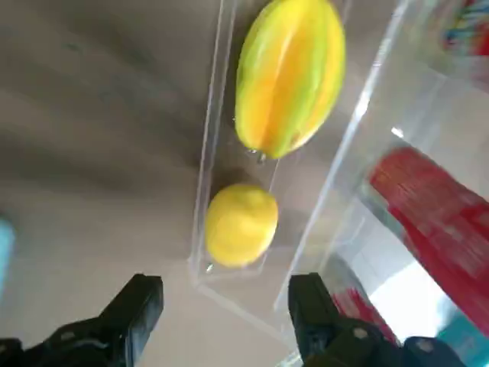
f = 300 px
The width across the yellow fruit at pixel column 241, row 223 works out to 65 mm.
The depth at the larger yellow-green fruit at pixel column 289, row 75 is 174 mm.
